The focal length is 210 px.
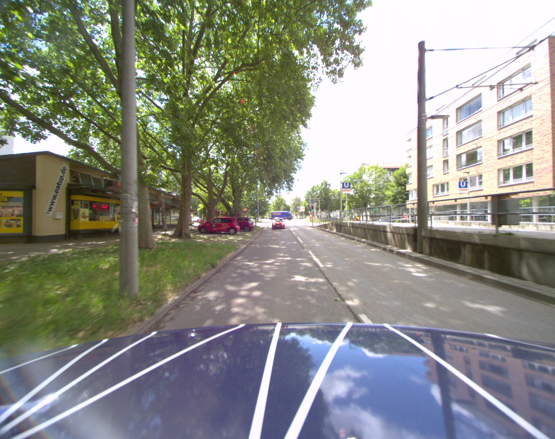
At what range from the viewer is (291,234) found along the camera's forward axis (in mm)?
19403

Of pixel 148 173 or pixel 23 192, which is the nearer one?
pixel 23 192

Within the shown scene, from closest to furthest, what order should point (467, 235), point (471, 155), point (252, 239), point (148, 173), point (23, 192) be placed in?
1. point (467, 235)
2. point (23, 192)
3. point (252, 239)
4. point (471, 155)
5. point (148, 173)

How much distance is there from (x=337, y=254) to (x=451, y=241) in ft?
12.9

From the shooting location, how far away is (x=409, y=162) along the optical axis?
36311 millimetres

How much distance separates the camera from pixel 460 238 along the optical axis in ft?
17.6

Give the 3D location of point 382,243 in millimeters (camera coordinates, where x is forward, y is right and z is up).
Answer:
(9630, 4888, -1105)

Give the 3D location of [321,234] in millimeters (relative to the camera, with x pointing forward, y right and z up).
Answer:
(17950, 3877, -1280)

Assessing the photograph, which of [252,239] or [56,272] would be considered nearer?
[56,272]

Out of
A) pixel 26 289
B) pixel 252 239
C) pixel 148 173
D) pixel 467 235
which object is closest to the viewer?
pixel 26 289

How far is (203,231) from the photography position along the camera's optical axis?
1760 centimetres

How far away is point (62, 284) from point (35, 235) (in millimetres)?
9002

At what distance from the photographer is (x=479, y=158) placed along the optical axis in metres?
23.8

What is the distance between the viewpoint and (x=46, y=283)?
447cm

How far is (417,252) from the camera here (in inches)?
285

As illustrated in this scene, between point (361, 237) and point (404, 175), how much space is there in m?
32.2

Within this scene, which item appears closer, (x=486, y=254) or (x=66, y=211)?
(x=486, y=254)

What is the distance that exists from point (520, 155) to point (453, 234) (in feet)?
67.8

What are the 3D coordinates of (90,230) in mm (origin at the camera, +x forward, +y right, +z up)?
(12102, -10738, -656)

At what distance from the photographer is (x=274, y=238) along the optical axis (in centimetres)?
1623

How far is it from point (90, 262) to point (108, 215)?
10.7 meters

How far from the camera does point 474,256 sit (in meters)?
5.01

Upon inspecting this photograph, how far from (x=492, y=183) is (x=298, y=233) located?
1990cm
